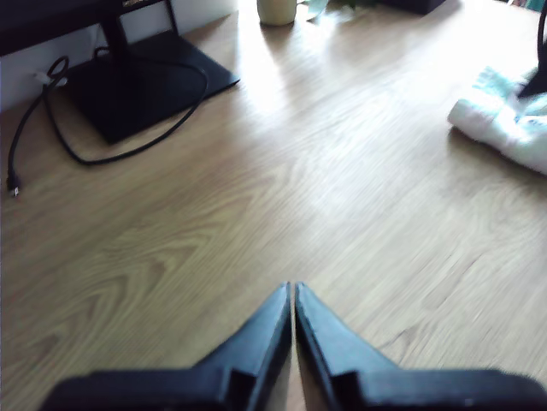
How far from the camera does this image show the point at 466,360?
0.885 feet

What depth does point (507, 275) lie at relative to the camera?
311 millimetres

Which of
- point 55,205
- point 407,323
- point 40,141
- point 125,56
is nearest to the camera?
point 407,323

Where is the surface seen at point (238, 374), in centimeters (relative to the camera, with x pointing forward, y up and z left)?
(6.2, -2.6, 0.7)

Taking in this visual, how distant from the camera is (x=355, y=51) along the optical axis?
540 mm

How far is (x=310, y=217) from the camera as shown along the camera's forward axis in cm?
35.4

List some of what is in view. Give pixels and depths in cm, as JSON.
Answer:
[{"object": "towel", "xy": [504, 116], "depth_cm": 39.1}]

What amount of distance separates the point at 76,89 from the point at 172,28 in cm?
17.9

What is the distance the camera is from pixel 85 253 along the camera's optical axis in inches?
13.22

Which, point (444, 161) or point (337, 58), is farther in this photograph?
point (337, 58)

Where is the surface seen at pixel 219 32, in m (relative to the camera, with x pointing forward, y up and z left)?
(0.587, 0.267, 0.091)

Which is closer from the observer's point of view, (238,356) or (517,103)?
(238,356)

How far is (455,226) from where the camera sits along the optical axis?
343 millimetres

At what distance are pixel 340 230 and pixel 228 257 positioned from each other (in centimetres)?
10.1

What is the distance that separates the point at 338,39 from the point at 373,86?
0.405 feet

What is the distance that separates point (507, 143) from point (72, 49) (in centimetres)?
52.3

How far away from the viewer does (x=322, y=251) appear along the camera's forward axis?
33.0cm

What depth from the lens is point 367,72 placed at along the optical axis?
0.507m
